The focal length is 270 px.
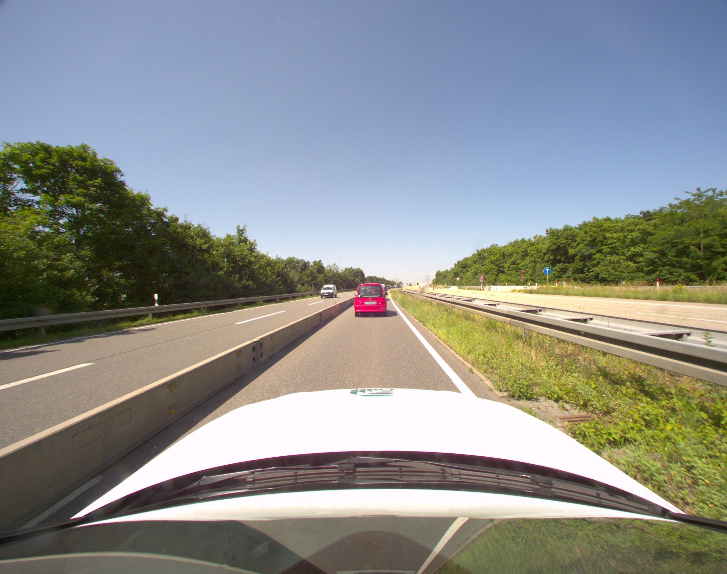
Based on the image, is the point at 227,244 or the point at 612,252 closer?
the point at 227,244

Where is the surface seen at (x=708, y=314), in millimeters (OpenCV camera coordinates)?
(9946, 848, 7953)

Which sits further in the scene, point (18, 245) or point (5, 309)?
point (18, 245)

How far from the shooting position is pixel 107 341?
812 centimetres

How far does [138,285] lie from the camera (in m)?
15.9

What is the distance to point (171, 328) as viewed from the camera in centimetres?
1050

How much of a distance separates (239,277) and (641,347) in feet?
90.7

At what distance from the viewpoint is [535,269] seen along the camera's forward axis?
4509cm

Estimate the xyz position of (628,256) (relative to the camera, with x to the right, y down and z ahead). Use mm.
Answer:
(32628, -3574, 34122)

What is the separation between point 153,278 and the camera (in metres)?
16.4

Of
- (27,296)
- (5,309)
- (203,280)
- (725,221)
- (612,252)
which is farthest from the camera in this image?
(612,252)

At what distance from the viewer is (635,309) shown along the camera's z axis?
994cm

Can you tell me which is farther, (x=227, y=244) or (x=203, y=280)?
(x=227, y=244)

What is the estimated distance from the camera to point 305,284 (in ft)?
156

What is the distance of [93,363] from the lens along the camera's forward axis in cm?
562

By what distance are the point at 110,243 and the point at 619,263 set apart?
4889cm

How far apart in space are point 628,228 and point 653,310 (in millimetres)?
34088

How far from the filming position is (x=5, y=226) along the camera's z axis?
10.4m

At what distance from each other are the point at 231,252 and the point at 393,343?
897 inches

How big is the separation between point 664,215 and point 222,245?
172 ft

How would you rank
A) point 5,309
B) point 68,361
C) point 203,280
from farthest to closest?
point 203,280 > point 5,309 > point 68,361

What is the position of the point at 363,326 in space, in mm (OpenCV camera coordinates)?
(-174, 1521, 10303)

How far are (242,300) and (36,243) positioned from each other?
1106 centimetres
